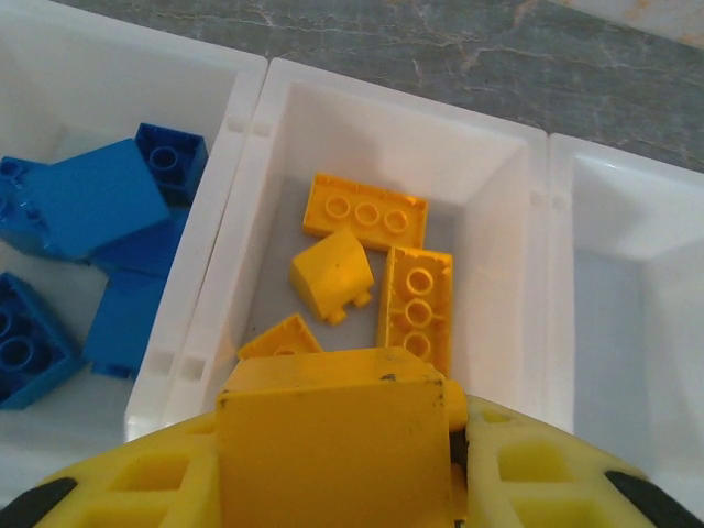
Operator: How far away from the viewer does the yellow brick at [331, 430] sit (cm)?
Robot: It's 6.4 centimetres away.
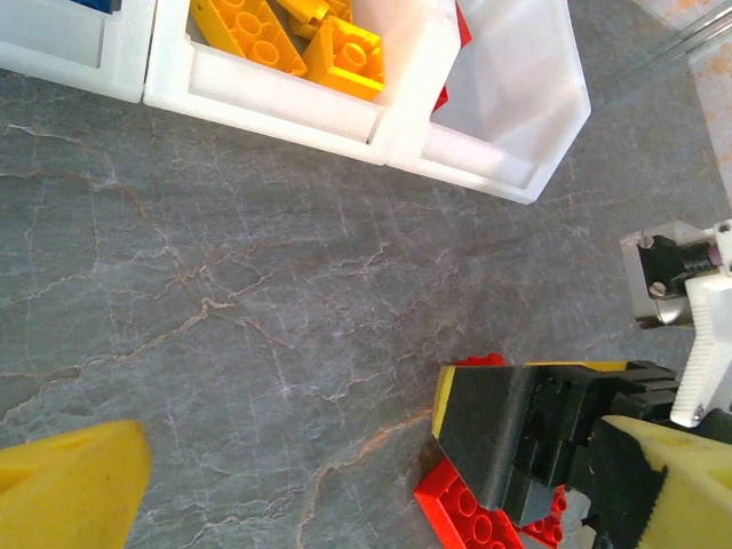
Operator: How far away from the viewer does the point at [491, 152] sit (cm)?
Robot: It's 26.6 centimetres away.
